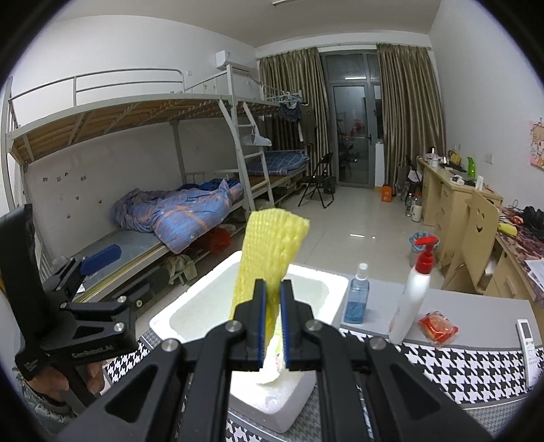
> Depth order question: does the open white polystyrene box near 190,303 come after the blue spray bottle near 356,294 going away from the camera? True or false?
false
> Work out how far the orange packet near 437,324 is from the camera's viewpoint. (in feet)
approximately 0.9 ft
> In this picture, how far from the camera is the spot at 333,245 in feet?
approximately 6.5 ft
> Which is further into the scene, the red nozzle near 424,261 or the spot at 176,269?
the spot at 176,269
